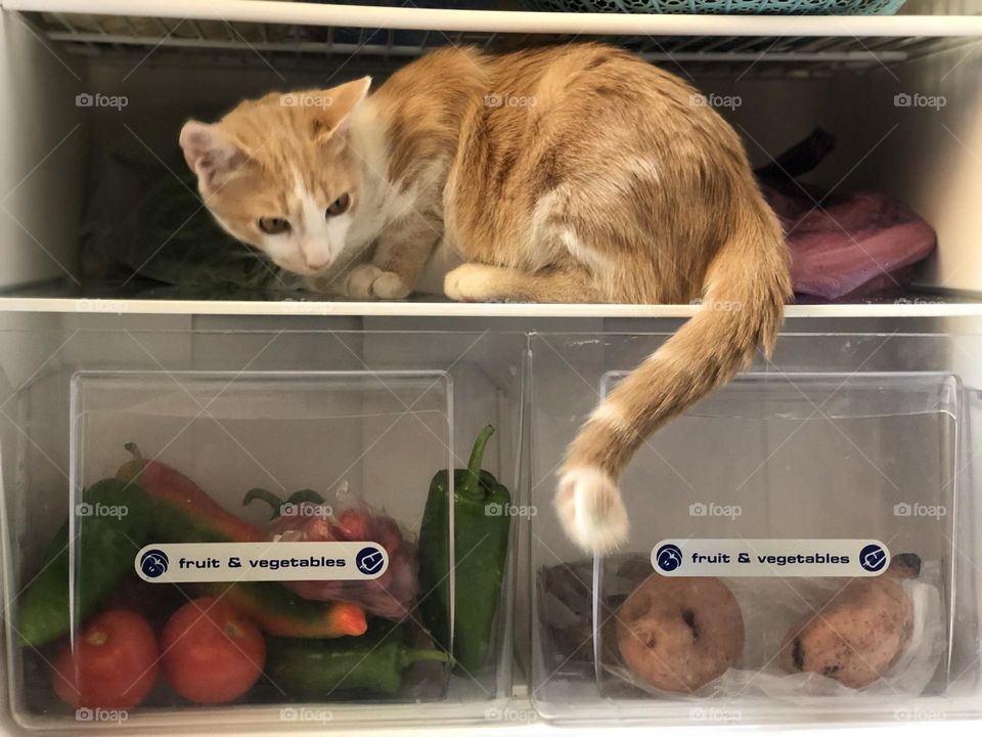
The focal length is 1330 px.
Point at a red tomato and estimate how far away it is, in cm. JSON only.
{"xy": [108, 662], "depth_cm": 68.6}
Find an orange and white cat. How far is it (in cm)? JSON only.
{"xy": [520, 216], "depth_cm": 71.5}
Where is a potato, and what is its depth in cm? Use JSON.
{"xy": [856, 630], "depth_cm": 70.8}
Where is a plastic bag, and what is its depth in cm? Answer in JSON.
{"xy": [759, 632], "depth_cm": 72.2}
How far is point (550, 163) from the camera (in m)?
0.70
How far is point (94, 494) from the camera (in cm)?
69.3
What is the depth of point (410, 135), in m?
0.73
